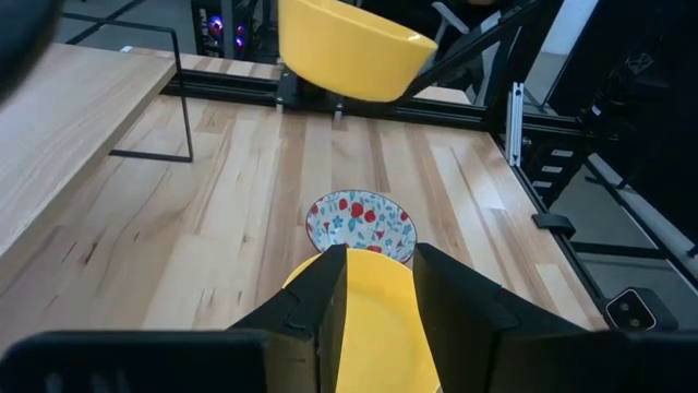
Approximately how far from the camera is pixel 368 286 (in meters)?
0.29

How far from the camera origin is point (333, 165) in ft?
1.80

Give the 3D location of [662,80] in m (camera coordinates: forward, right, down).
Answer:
(0.653, 0.581, -0.224)

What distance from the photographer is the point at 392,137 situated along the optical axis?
2.098ft

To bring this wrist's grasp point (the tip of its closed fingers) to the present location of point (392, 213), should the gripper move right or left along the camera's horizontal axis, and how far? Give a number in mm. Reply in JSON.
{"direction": "right", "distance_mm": 39}

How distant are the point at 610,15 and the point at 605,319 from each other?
2.91 meters

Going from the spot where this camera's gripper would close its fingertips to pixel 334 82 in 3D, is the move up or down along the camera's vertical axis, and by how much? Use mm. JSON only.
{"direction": "up", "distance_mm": 93}

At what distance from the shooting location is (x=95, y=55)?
38.4cm

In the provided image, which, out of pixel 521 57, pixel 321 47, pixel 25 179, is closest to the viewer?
pixel 321 47

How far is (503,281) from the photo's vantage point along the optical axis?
42.6 cm

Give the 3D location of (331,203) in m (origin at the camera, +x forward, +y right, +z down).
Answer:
(0.411, -0.024, 0.004)

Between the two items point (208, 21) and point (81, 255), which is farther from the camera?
point (208, 21)

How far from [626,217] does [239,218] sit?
7.705 feet

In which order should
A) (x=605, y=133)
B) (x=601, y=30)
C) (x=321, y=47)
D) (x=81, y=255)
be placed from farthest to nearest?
(x=601, y=30)
(x=605, y=133)
(x=81, y=255)
(x=321, y=47)

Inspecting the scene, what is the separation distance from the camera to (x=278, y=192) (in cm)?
48.2

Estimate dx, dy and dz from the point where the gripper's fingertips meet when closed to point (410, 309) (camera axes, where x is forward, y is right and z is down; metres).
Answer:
(0.169, 0.037, 0.067)

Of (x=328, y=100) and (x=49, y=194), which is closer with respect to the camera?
(x=49, y=194)

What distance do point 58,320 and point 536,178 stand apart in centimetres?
83.0

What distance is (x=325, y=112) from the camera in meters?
0.67

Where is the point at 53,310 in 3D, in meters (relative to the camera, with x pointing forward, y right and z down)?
(0.318, -0.271, 0.101)

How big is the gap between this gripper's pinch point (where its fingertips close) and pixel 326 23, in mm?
159

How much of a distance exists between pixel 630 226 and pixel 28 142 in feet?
8.19

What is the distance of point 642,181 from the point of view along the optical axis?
2096mm

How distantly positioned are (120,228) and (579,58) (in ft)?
10.68

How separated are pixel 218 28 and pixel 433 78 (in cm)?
214.3

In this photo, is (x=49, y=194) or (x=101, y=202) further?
(x=101, y=202)

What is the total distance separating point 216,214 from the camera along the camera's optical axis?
436mm
